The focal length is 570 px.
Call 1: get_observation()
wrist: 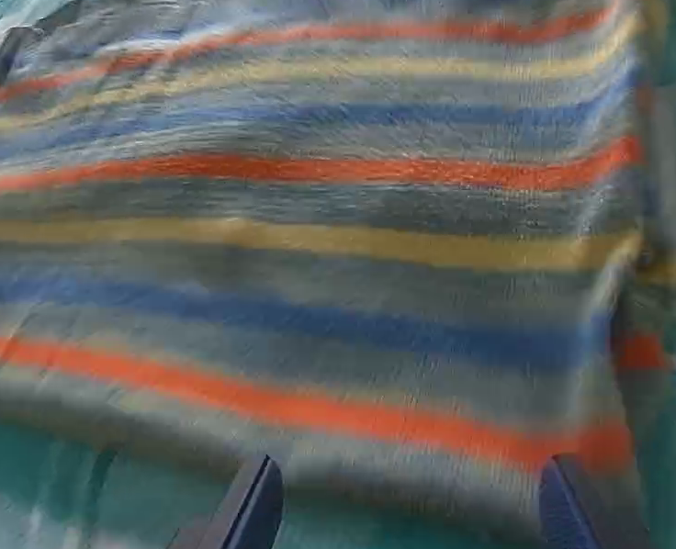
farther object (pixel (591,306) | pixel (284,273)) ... Pixel (284,273).
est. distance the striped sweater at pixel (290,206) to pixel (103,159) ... 0.091 m.
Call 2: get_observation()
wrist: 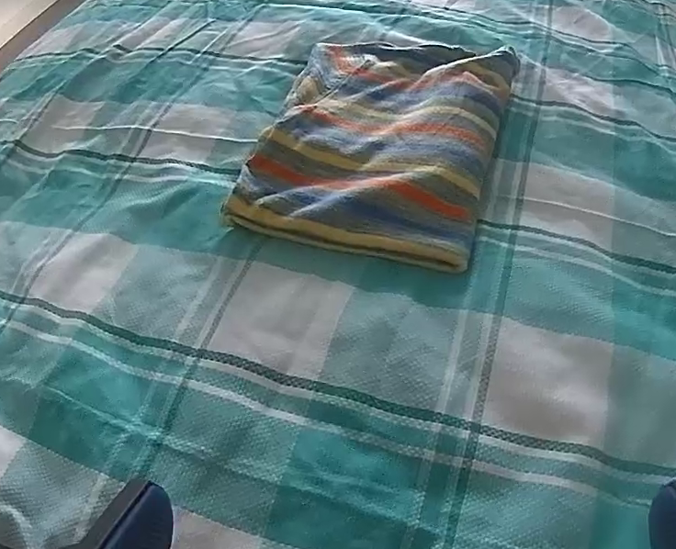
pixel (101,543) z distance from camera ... 0.095 m.
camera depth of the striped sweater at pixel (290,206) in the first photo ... 0.169 m.
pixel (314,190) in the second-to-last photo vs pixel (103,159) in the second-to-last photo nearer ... Pixel (314,190) in the second-to-last photo.
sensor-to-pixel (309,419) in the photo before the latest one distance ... 0.130 m.
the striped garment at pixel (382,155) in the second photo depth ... 0.431 m.
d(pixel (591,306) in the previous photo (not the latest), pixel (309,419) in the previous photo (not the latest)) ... 0.073 m.
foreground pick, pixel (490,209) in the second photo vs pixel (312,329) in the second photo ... Pixel (312,329) in the second photo.
